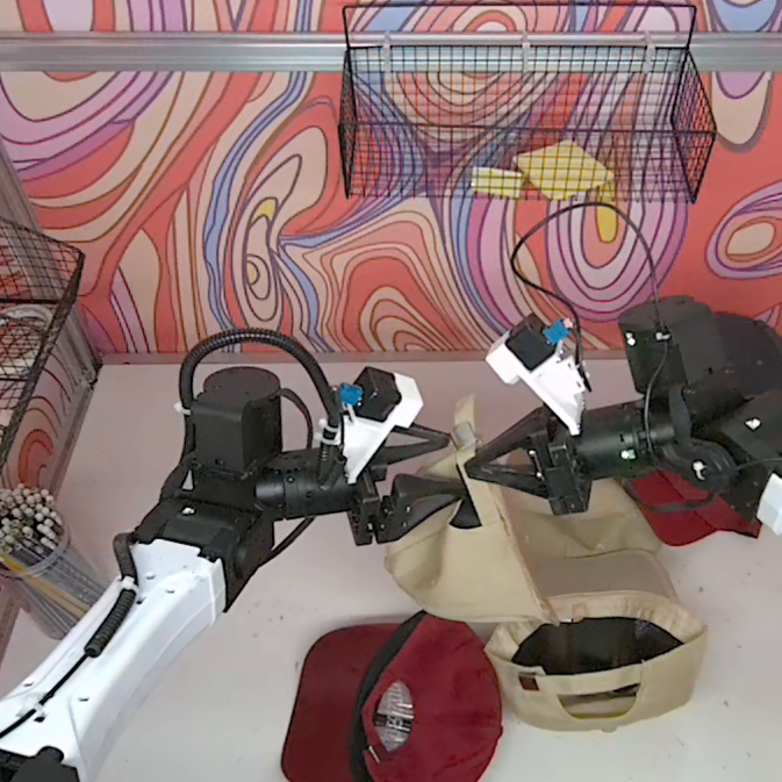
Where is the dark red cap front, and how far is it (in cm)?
(406, 716), 89.0 cm
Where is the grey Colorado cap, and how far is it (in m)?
(719, 354), 0.607 m
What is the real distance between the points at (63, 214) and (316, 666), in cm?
65.4
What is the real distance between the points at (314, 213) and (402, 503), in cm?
56.0
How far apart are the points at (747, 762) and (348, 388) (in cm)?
57.8
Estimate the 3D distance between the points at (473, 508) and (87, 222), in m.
0.701
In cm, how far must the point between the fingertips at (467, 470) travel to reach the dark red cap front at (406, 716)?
32.1
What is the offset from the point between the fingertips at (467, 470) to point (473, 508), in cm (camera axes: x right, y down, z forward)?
0.5, 3.3, 0.7
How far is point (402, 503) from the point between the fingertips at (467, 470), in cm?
7.3
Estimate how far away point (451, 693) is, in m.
0.878
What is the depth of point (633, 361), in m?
0.629
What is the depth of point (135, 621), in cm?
52.1
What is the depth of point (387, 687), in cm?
87.7
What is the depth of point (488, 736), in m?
0.846
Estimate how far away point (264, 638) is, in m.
0.963
